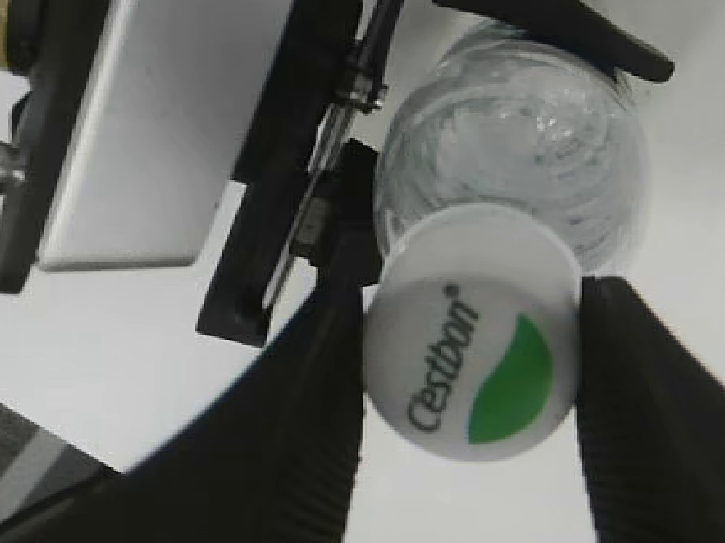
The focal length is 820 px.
Prompt: What depth does the camera see the white cap at (cm)? Roughly is fine. Tell me briefly.
Response: Looks like 12cm.

